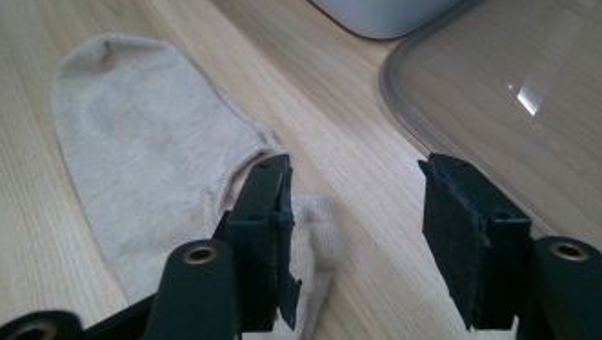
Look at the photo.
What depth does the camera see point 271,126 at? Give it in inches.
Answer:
Roughly 7.9 in from the viewpoint.
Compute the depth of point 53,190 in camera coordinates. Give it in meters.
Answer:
About 0.198 m from the camera.
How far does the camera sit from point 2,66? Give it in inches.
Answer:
Approximately 9.6 in.
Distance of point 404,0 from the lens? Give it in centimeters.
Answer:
The camera is 18.8 cm from point 404,0.
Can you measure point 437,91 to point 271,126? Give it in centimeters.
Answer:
Straight line: 8.6 cm.
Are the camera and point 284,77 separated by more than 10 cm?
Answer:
yes
